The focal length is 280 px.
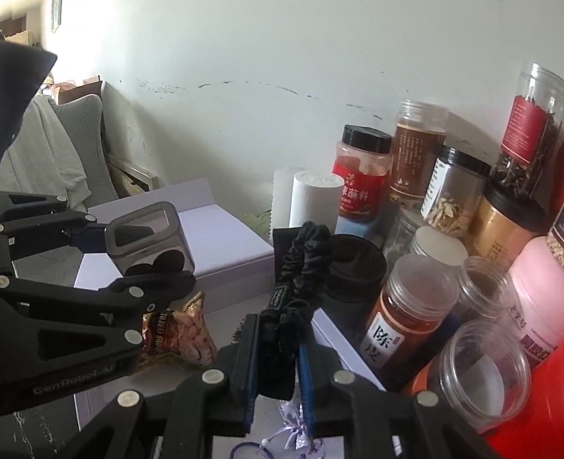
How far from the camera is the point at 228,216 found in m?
0.411

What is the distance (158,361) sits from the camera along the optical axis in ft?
0.726

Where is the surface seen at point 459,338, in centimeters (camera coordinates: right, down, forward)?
(13.3, 7.8, 16.2)

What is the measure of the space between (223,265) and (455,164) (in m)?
0.271

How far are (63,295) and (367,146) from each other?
0.340 m

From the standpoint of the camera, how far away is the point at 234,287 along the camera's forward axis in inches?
12.15

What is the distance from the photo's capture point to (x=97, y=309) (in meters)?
0.081

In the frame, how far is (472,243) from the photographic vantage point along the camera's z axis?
0.813 feet

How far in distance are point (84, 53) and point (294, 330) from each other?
1510 millimetres

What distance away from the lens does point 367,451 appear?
0.043m

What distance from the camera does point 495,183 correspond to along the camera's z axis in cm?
23.3

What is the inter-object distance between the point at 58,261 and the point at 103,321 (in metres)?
0.825

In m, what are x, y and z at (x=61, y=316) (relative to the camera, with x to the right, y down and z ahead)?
(-0.073, 0.028, 0.066)

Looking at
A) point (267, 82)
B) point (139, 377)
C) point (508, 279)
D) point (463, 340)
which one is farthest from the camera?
point (267, 82)

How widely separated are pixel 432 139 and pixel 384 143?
6.5 centimetres

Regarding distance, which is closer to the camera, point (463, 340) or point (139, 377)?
point (463, 340)

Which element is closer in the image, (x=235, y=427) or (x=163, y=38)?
(x=235, y=427)

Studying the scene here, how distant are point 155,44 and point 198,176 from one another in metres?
0.401

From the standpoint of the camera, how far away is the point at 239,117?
0.508m

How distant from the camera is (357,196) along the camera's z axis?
34.6 centimetres

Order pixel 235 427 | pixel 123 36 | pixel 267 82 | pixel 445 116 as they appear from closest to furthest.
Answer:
1. pixel 235 427
2. pixel 445 116
3. pixel 267 82
4. pixel 123 36

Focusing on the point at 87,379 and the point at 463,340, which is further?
the point at 463,340

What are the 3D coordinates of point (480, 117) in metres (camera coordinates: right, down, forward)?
(0.245, -0.143, 0.257)
